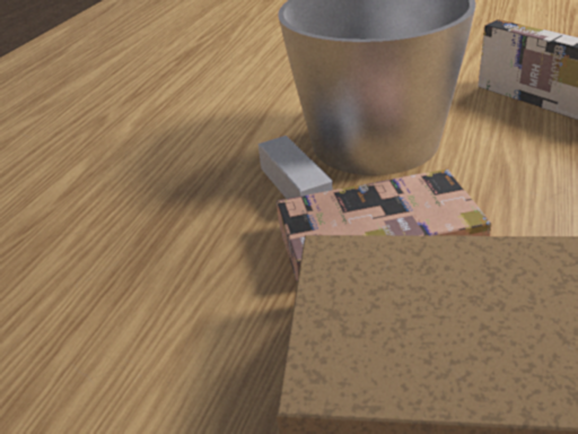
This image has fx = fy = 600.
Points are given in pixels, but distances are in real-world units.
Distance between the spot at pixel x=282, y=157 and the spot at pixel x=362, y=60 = 8.6 cm
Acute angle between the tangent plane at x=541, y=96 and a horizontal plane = 90 degrees
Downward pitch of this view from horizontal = 36 degrees
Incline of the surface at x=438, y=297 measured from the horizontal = 0 degrees
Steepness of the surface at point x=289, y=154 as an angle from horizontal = 0 degrees
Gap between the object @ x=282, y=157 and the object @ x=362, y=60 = 1.6 cm
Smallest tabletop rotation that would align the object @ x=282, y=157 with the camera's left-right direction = 66 degrees
